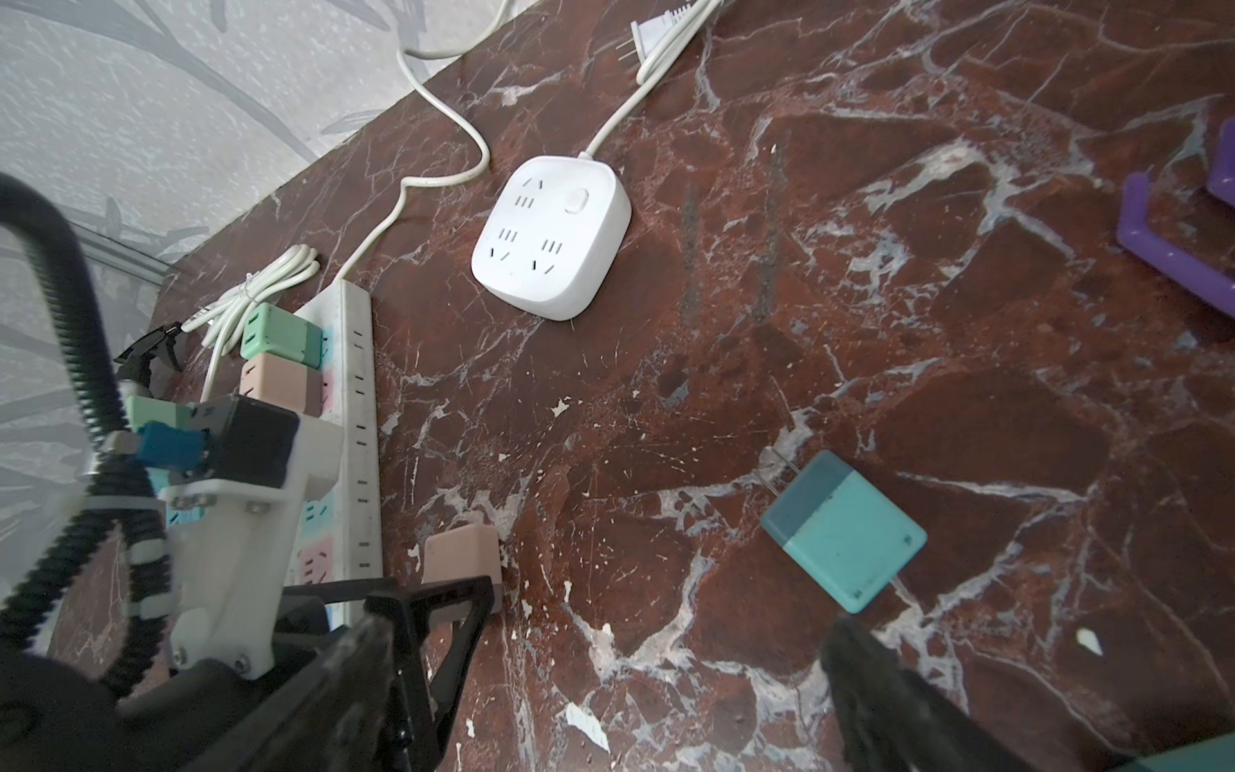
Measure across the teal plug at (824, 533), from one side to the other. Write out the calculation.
Real span ≈ 4.1 cm
Edge pixels: (797, 563), (871, 484)
Span in the image = sqrt((871 - 797)^2 + (563 - 484)^2) = 108 px
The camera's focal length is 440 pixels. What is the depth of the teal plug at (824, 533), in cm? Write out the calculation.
Depth = focal length * real span / span in the image = 440 * 4.1 / 108 = 16.7 cm
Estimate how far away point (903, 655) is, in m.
0.171
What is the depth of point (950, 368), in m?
0.191
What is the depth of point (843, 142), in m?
0.243
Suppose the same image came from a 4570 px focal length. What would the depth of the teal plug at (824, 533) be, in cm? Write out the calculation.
Depth = focal length * real span / span in the image = 4570 * 4.1 / 108 = 173.5 cm
